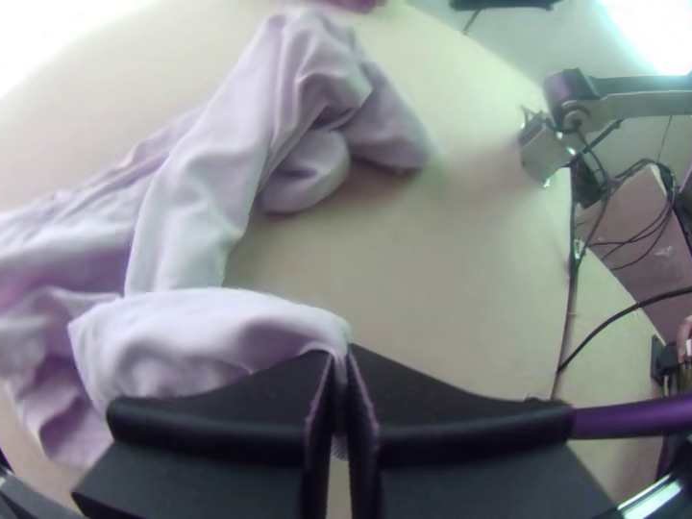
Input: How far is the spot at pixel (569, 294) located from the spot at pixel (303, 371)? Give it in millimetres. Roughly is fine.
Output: 362
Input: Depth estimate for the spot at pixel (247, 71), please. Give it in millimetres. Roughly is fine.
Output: 229
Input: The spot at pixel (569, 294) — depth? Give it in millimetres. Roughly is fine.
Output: 319
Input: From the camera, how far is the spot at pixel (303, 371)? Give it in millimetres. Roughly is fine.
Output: 76
